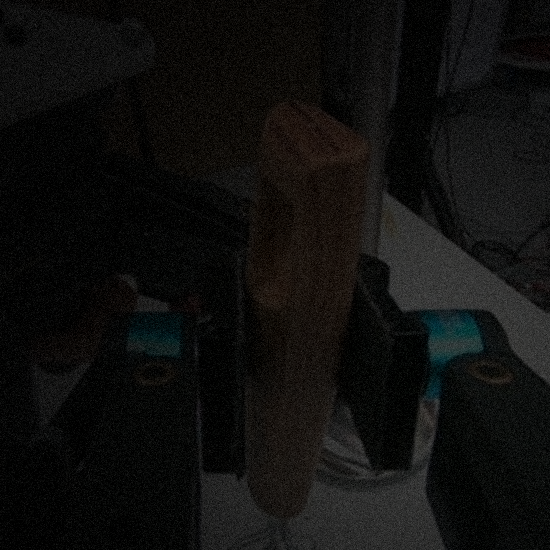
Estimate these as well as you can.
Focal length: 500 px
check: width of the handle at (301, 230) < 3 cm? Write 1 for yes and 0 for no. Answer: 1
